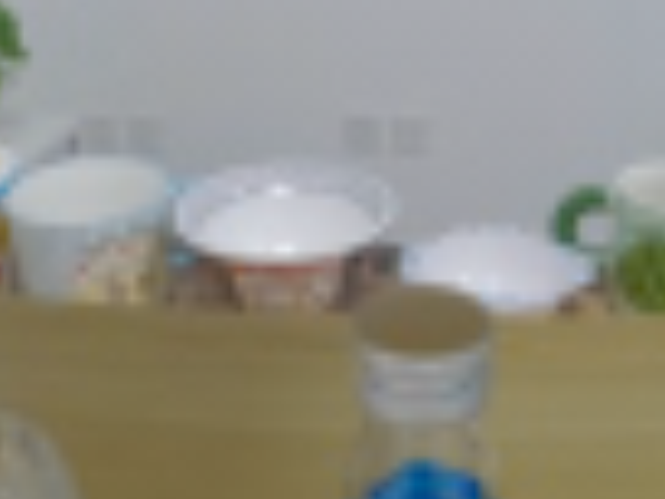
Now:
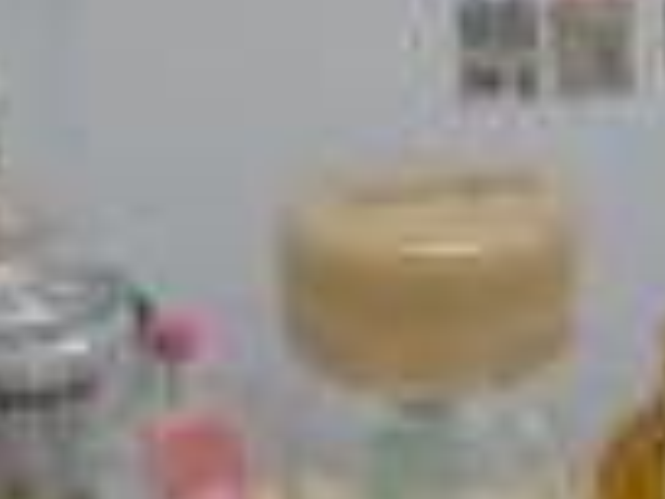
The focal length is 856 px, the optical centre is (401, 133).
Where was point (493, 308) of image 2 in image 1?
moved
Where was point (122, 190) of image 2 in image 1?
out of view
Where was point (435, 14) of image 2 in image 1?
out of view
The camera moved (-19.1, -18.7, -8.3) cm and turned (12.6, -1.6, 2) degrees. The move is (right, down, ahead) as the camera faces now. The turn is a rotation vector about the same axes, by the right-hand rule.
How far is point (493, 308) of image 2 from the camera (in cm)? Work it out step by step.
Same point in image 1: it moved, so can't triangulate
Depth by eye ~ 8.4 cm
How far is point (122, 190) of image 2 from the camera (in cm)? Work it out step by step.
Same point in image 1: out of view, so can't triangulate
Depth by eye ~ 207.6 cm
